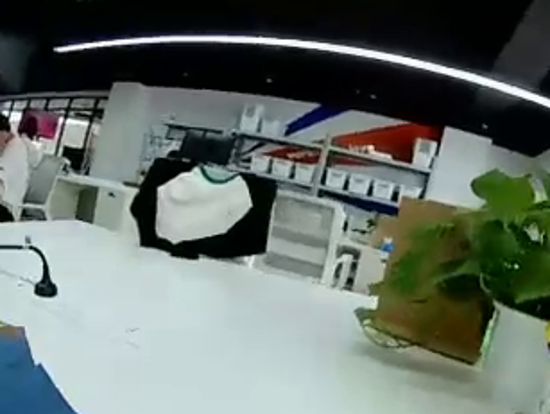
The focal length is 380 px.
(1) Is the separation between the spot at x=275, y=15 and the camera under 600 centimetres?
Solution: Yes
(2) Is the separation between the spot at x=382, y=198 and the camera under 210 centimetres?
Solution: No
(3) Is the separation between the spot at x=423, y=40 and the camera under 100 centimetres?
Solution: No
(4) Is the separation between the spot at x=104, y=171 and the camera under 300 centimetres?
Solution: No
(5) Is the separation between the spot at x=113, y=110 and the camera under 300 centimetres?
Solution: No
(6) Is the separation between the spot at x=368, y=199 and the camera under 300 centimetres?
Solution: No
